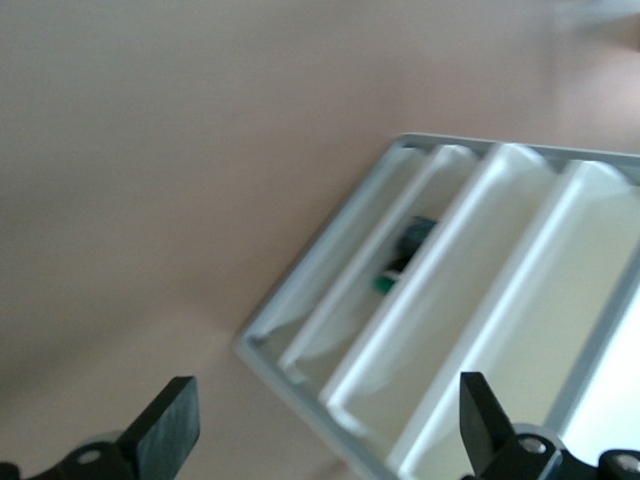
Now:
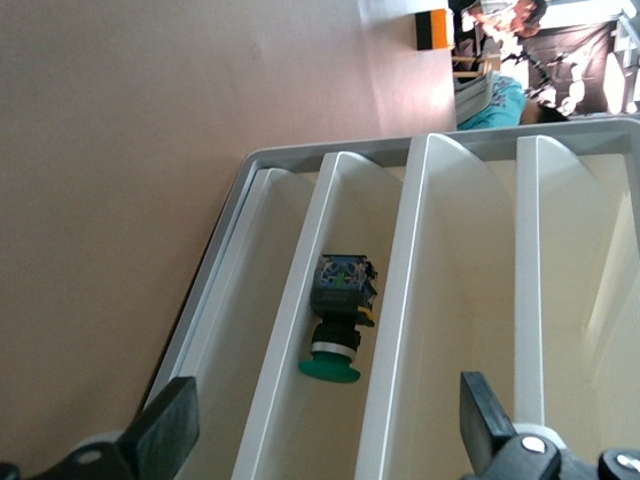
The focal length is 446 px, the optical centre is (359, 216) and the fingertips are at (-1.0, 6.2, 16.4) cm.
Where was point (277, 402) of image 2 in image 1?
[337, 299]
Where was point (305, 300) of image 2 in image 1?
[387, 242]
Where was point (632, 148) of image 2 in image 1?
out of view
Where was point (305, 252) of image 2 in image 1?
[390, 214]
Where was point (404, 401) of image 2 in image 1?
[402, 323]
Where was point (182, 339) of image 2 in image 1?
[313, 243]
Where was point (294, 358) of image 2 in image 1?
[367, 276]
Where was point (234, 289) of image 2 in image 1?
[352, 225]
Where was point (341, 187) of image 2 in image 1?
[437, 173]
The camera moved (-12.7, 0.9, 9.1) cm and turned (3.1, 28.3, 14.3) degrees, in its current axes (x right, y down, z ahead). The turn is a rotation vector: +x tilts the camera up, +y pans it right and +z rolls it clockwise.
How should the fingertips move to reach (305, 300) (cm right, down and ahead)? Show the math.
Match in image 1: (387, 242)
Lens distortion: small
Without the rotation = (387, 242) rotated by (-3.1, -28.3, -14.3) degrees = (166, 291)
Disparity in x = 166 − 305 = -139 px
Pixels from centre = 166 − 359 = -193 px
Depth = (focal length × move right − pixels from centre × move ahead) / disparity = (446 × (-12.7) − (-193) × 9.1) / (-139) = (-5664.2 − (-1756.3)) / (-139) = -3907.9 / (-139) = 28.1 cm
Right of the camera = (x − centre x) × depth / focal length = (305 − 359) × 28.1 / 446 = -3.4 cm
Down from the camera = (y − centre y) × depth / focal length = (300 − 216) × 28.1 / 446 = 5.3 cm
From the fingertips = (right, down, depth) − fingertips = (-3.4, 5.3, 28.1) − (-1.0, 6.2, 16.4) = (-2.4, -0.9, 11.7) cm
If I closed now, would that point be between the fingertips? no
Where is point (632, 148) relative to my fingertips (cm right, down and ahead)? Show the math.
Match in image 1: out of view, so can't triangulate
Estimated depth ≈ 26.3 cm
Right of the camera ≈ 16.3 cm
Down from the camera ≈ -4.0 cm
From the fingertips = (right, down, depth) − fingertips = (16.3, -4.0, 26.3) − (-1.0, 6.2, 16.4) = (17.3, -10.2, 9.9) cm
If I closed now, would that point be between the fingertips? no
